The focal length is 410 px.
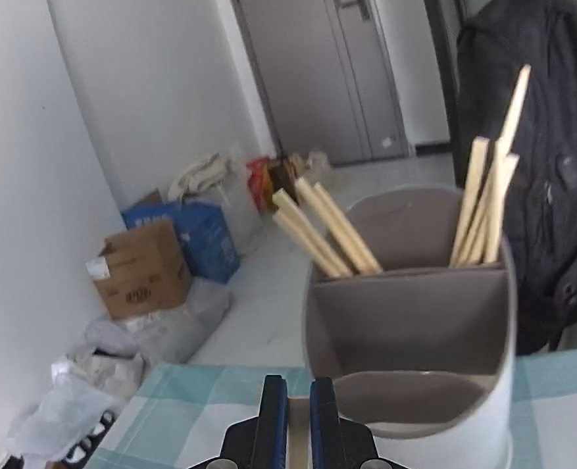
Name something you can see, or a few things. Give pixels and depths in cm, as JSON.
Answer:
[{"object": "utensil holder", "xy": [410, 353], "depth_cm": 22.1}]

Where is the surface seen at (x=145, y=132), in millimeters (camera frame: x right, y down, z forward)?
(-610, -449, 1638)

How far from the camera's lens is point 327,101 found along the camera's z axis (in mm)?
2512

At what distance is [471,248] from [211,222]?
134.1 centimetres

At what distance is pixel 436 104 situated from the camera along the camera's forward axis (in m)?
2.271

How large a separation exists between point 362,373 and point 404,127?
2.441 m

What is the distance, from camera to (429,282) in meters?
0.202

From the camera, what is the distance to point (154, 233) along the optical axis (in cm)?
118.3

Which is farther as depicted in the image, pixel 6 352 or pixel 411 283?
pixel 6 352

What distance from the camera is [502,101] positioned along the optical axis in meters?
0.356

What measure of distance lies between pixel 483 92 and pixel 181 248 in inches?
46.36

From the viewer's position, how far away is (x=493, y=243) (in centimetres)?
18.9

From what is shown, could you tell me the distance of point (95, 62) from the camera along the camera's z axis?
136.7 cm

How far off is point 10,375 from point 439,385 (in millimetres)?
1155

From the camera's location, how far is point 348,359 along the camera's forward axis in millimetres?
236

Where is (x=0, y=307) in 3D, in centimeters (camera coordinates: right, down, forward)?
(-80.7, 17.6, 91.6)

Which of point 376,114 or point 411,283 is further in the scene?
point 376,114

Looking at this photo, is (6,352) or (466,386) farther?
(6,352)
